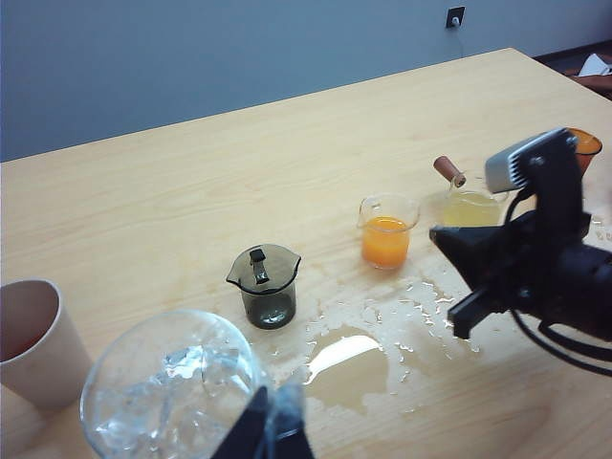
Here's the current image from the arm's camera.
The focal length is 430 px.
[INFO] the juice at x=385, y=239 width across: 4.8 centimeters
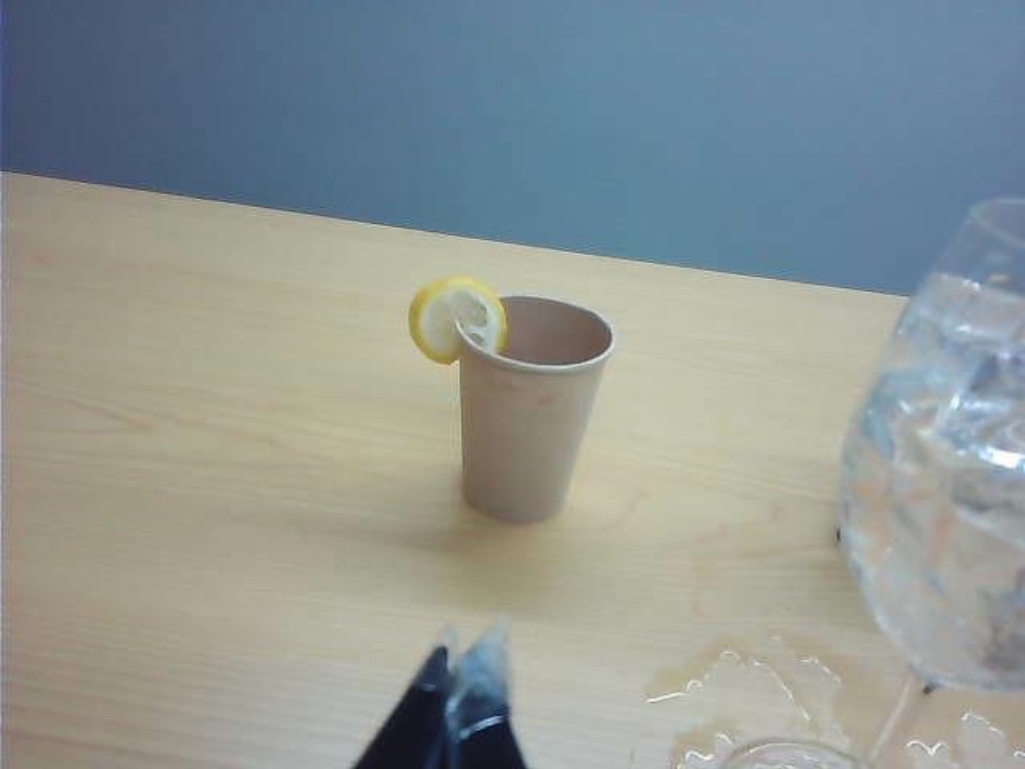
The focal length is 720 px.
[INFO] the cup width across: 6.0 centimeters
